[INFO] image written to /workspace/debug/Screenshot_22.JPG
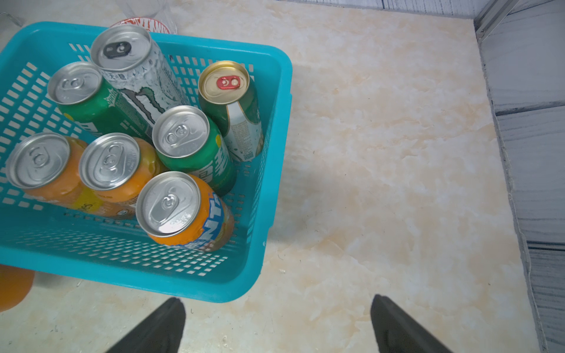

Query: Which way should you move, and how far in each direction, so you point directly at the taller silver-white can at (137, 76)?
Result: Left: 126 millimetres, up: 91 millimetres
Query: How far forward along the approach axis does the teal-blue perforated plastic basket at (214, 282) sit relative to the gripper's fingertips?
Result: Around 47 millimetres
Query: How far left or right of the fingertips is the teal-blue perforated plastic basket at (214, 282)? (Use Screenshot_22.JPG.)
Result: Left: 53 millimetres
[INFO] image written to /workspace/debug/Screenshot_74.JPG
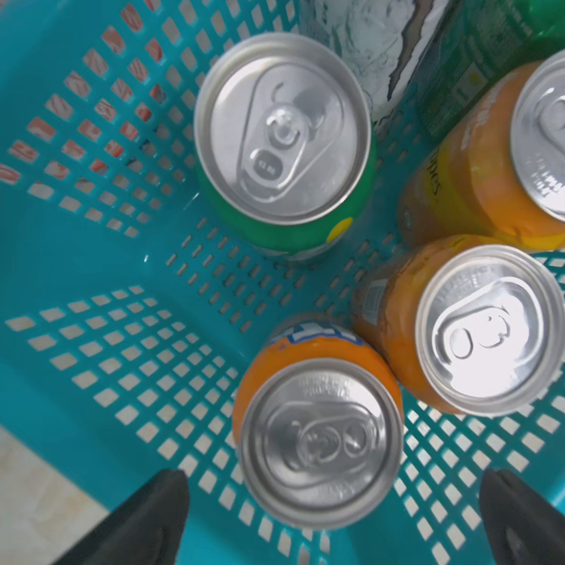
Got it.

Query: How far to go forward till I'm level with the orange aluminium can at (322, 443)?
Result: Around 9 millimetres
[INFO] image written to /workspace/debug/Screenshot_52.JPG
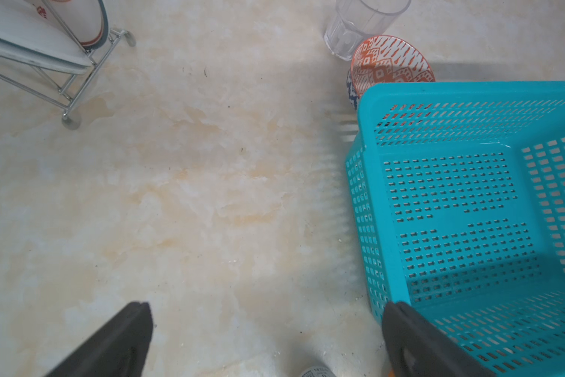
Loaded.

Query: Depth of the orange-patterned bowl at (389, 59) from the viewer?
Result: Around 329 millimetres
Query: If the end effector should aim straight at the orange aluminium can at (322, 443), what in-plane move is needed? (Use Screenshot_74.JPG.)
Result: Left: 0 millimetres, up: 2 millimetres
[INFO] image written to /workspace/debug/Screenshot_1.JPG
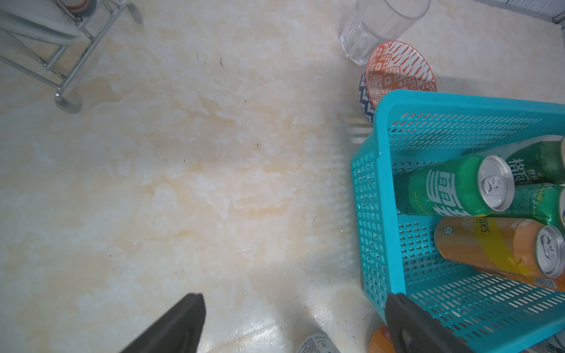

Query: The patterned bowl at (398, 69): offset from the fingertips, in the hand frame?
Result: Right: 152 millimetres, up: 98 millimetres, forward: 250 millimetres
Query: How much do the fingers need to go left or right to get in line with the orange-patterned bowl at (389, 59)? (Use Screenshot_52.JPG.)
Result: Right: 171 millimetres
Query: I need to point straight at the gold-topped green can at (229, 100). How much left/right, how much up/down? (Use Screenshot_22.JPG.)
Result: Left: 51 millimetres, up: 71 millimetres
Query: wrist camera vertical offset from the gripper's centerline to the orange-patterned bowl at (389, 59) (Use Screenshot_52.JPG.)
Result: Up: 52 millimetres
